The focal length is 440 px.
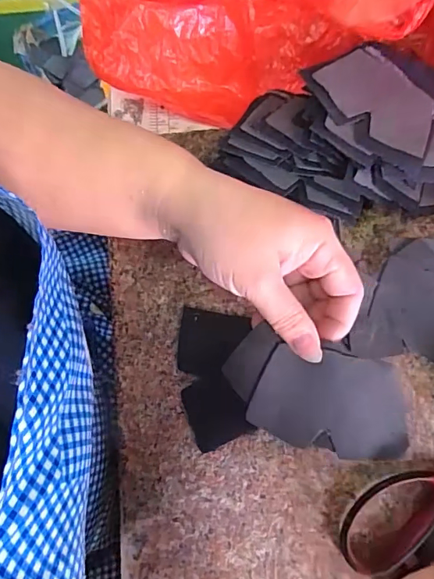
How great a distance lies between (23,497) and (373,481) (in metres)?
0.246

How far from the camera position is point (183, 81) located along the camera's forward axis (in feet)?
1.173

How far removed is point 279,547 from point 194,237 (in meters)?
0.231

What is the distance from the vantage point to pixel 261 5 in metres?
0.363

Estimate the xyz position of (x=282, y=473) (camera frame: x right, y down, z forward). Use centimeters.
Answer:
(4.8, 13.5, 32.5)

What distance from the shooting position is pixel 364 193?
13.05 inches

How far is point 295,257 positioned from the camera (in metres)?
0.238

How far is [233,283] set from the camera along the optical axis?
0.767ft

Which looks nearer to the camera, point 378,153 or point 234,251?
point 234,251

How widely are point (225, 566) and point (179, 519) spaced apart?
1.77 inches

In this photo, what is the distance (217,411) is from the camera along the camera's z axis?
12.98 inches

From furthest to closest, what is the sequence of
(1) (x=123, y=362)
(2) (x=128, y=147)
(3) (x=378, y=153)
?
(1) (x=123, y=362) > (3) (x=378, y=153) > (2) (x=128, y=147)

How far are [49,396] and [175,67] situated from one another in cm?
28.1

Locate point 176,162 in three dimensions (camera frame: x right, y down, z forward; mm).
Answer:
(-22, -69, 242)

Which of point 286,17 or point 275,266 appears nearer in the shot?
point 275,266

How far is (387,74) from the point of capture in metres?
0.313

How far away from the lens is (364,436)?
243 millimetres

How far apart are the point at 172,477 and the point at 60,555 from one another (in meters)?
0.138

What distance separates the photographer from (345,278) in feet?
0.802

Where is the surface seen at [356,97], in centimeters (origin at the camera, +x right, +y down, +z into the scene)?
(9.6, -13.2, 30.5)

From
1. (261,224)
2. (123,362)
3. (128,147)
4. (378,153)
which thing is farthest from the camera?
(123,362)

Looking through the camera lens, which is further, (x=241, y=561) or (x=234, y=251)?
(x=241, y=561)

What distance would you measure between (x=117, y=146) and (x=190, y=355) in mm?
161
